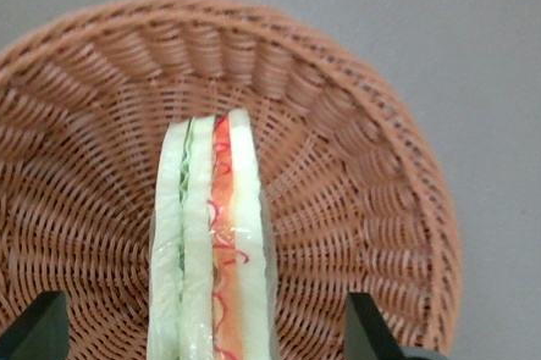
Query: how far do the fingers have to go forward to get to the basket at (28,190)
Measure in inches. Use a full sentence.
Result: For the fingertips to be even with the basket at (28,190), the arm must advance 4.8 inches.
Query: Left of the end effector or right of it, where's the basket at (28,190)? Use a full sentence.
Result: With the gripper as reference, the basket at (28,190) sits to the left.
